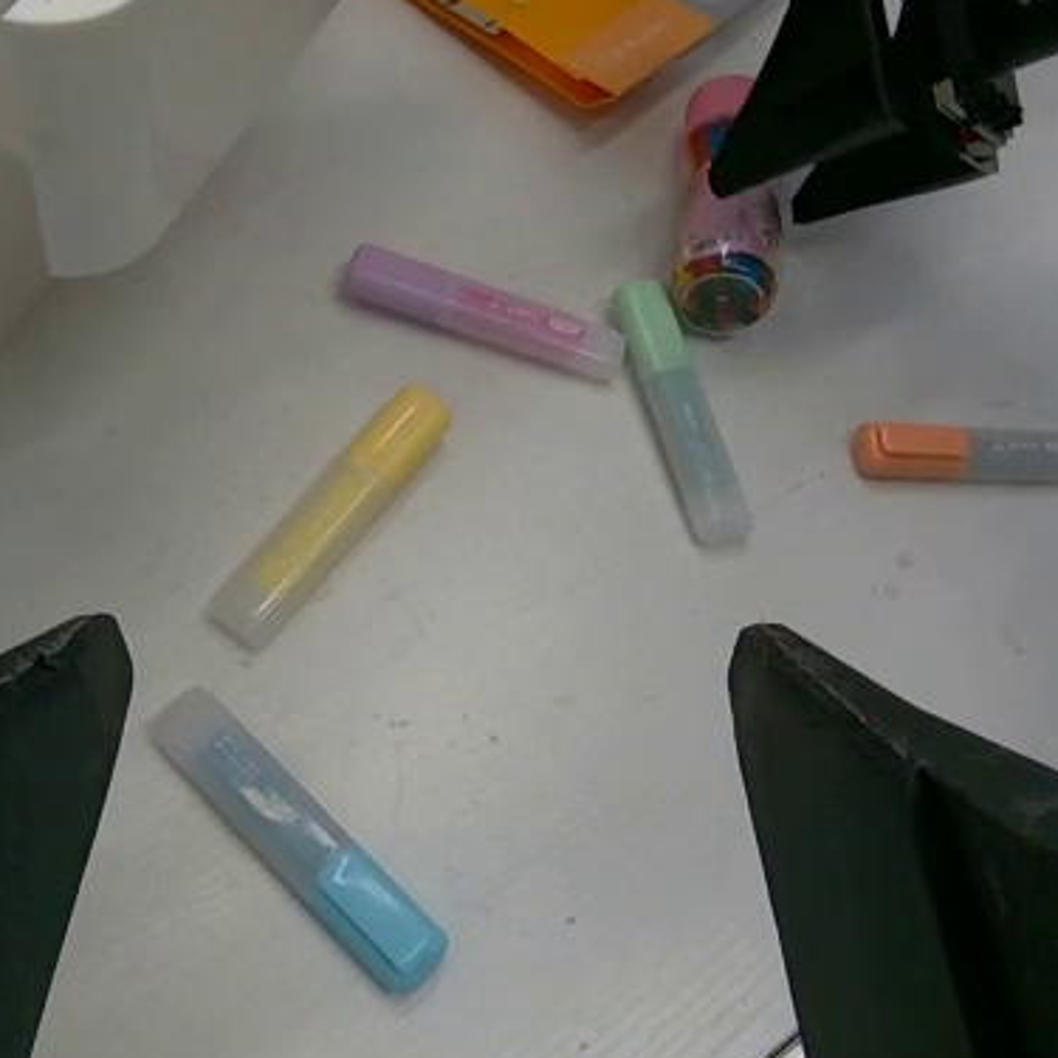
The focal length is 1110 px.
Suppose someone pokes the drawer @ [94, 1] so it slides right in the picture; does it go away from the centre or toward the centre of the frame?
toward the centre
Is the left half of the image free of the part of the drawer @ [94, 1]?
no
